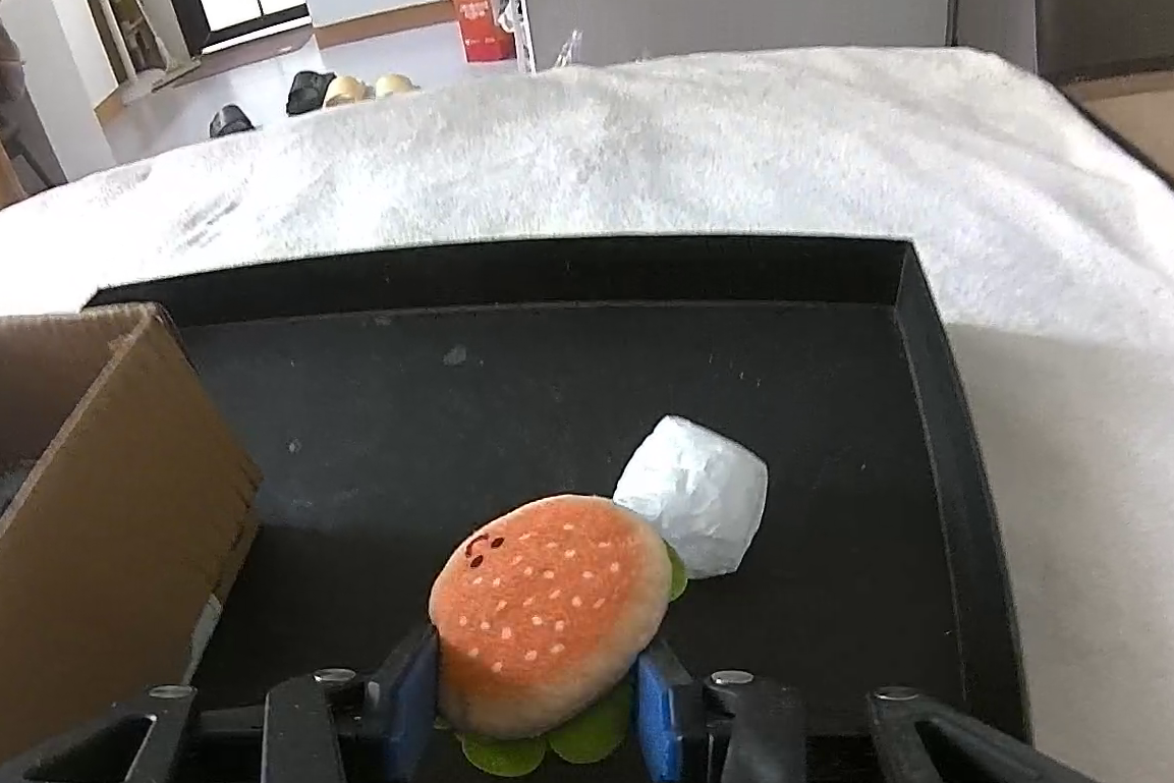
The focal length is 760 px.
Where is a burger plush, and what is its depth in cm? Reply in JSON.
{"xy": [546, 604], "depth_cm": 12.1}
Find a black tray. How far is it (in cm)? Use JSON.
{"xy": [410, 392], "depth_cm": 30.1}
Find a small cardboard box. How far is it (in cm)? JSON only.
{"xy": [116, 553], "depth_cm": 17.9}
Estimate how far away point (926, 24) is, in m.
1.271
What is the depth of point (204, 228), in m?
0.481
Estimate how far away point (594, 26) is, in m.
1.314
